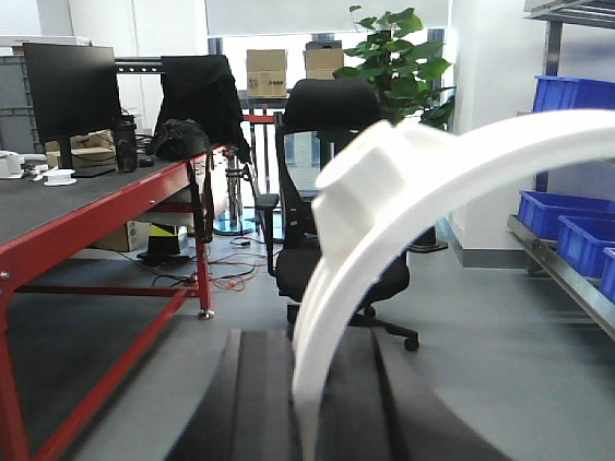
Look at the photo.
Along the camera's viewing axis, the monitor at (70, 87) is 1.86 m out.
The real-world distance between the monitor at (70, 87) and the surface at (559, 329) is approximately 2.11 m.
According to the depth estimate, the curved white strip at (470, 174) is 0.08 m from the camera.
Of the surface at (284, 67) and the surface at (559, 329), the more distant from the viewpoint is the surface at (284, 67).
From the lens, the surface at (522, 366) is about 2.05 m away.
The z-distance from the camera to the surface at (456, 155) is 0.09 m.
